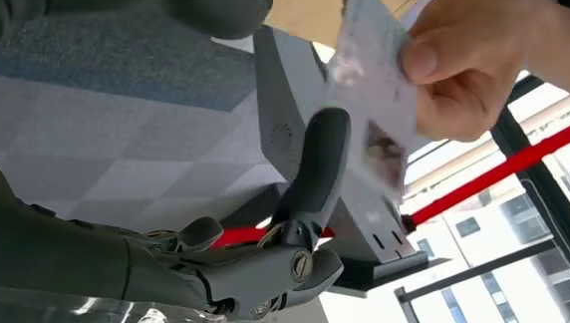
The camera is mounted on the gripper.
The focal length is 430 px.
Operator: Depth estimate for point (247, 206), please.
Robot: 3.27m
Operator: Depth to point (187, 171), please.
Robot: 2.47m
Operator: Between point (444, 296) and point (246, 51), how far is it?
Robot: 2.72m
